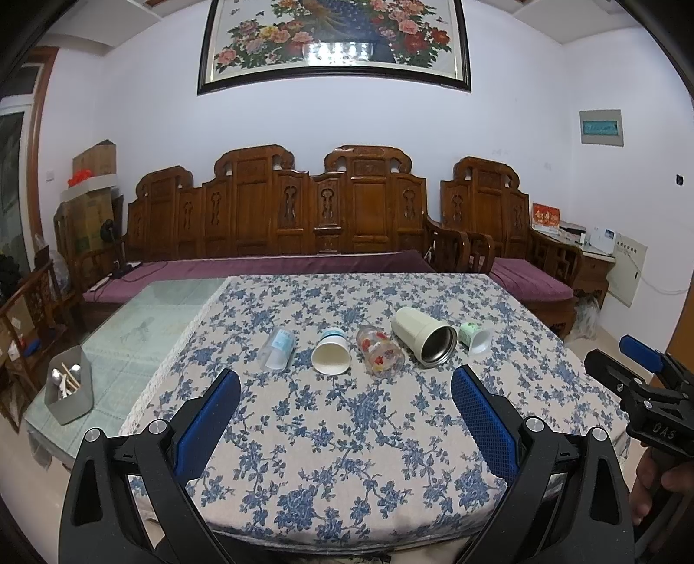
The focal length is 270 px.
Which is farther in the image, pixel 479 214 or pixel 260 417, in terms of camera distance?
pixel 479 214

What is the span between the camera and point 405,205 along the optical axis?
1.512m

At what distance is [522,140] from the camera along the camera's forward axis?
1364 mm

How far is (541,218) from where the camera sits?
58.96 inches

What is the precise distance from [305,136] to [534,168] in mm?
1628

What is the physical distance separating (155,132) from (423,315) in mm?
2094

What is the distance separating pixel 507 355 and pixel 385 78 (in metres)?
1.658

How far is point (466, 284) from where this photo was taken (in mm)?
876

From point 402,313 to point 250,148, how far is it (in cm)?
143.8

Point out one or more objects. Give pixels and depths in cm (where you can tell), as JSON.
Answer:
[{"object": "small clear plastic cup", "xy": [278, 347]}, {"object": "cream metal-lined tumbler", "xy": [424, 336], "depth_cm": 46.7}, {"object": "framed flower painting", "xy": [334, 43]}, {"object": "table", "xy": [347, 434], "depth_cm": 35.9}, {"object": "white paper cup", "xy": [331, 355], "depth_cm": 47.2}, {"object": "small green-and-white cup", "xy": [475, 338], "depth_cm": 51.3}]

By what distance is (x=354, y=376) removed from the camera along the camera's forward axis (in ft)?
1.571

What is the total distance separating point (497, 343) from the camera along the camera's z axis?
0.557 metres

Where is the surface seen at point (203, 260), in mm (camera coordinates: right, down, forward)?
(-893, -217, 1481)

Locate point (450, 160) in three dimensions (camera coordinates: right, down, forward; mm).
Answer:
(665, -857, 1457)

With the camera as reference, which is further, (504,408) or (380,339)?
(380,339)

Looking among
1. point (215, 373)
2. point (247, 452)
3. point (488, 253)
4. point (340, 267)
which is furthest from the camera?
point (340, 267)

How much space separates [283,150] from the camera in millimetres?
1402

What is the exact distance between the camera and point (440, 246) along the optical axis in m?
1.275
